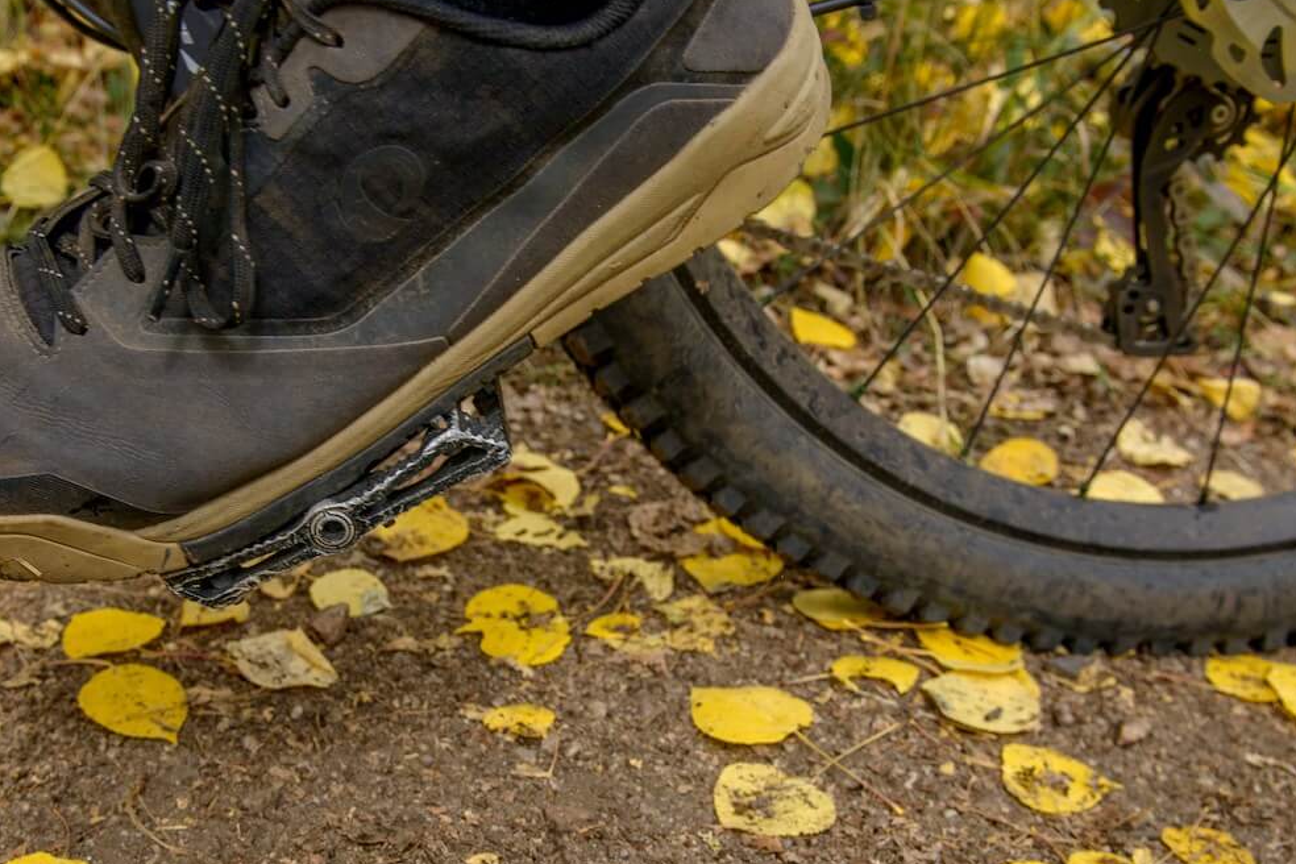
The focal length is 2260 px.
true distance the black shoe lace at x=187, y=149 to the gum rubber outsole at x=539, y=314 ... 10.3 cm
